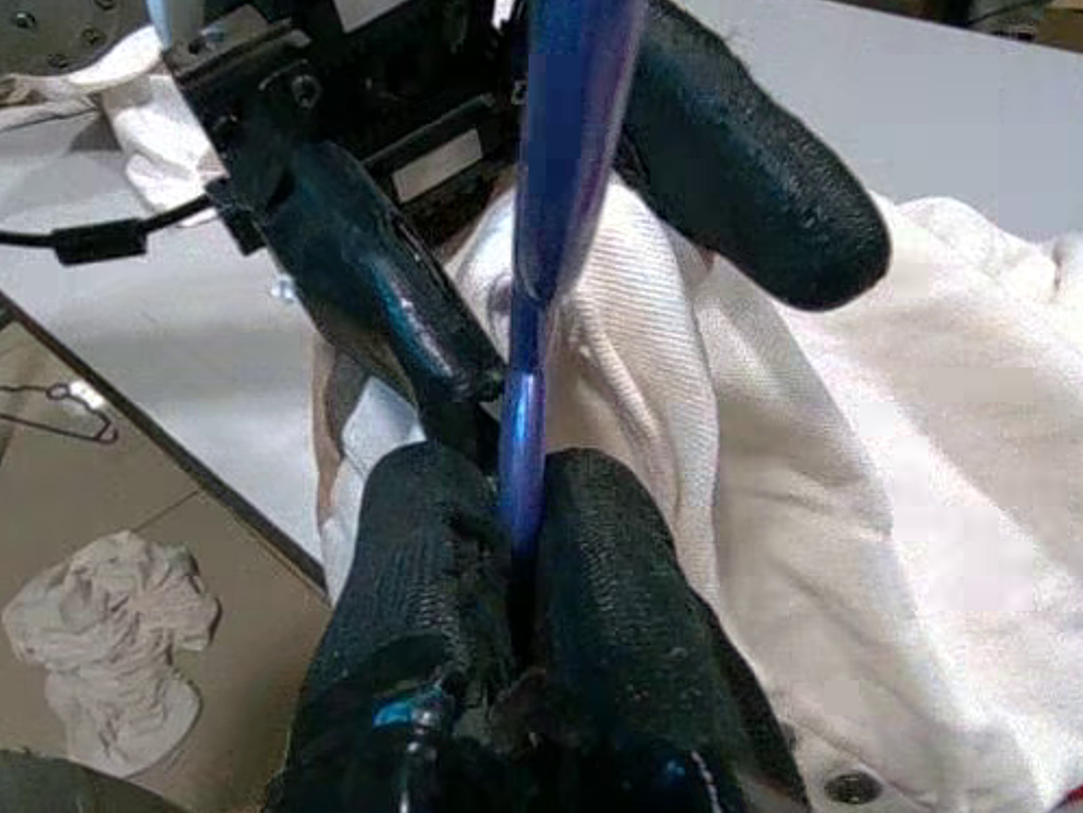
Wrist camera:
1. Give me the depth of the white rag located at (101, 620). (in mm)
Approximately 1127 mm
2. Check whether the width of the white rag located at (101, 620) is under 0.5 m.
Yes
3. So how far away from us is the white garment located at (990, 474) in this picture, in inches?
Approximately 9 in
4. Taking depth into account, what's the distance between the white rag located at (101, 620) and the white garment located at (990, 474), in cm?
Approximately 110 cm
